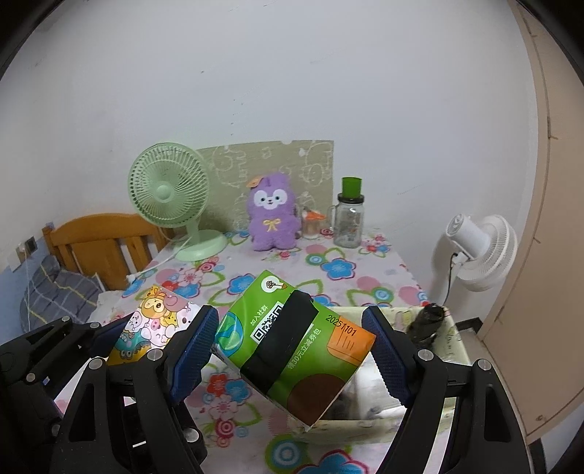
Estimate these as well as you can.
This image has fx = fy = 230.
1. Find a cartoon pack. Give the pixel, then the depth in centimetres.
column 153, row 325, 11.0cm
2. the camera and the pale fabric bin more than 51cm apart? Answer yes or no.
no
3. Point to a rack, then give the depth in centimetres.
can't see any rack
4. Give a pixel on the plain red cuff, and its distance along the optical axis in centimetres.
no plain red cuff visible
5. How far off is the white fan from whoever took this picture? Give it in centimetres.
54.3cm
